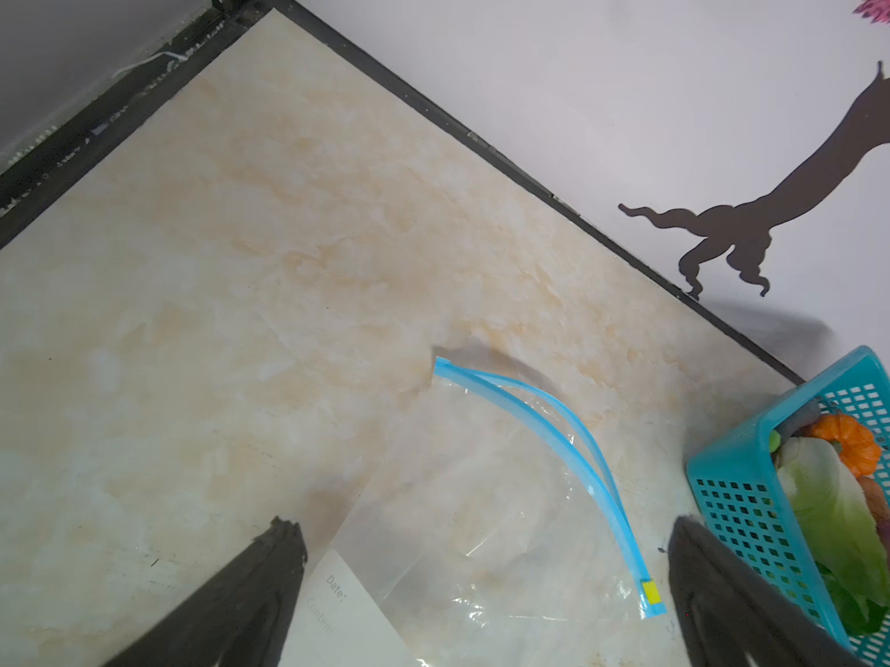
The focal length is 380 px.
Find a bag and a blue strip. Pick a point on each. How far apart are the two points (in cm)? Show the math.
Bag: pixel (484, 540), depth: about 29.4 cm
Blue strip: pixel (469, 378), depth: about 32.5 cm
Gap in the image plane: about 11.3 cm
Depth gap = 32.5 - 29.4 = 3.1 cm
Total distance = sqrt(gap in the image plane^2 + depth gap^2) = sqrt(11.3^2 + 3.1^2) = 11.7 cm
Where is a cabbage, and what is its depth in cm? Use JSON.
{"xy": [823, 490], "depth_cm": 39.0}
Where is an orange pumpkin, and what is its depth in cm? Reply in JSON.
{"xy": [834, 428], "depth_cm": 48.4}
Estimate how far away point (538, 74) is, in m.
0.38
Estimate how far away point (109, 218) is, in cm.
24.8
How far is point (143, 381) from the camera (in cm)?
23.0
